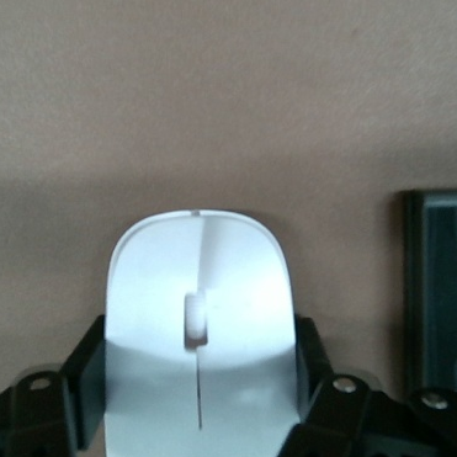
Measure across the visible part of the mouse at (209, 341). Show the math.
True size ~ 5.4 cm
Edge pixels: (106, 341), (295, 341)
Size in pixels = 295 - 106 = 189 px
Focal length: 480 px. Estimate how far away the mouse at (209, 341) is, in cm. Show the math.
Depth = focal length * true size / size in pixels = 480 * 5.4 / 189 = 13.7 cm
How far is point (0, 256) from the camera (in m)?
0.152
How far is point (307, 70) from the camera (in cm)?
14.8
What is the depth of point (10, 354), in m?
0.155
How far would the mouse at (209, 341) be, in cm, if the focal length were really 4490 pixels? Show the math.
Depth = focal length * true size / size in pixels = 4490 * 5.4 / 189 = 128.3 cm
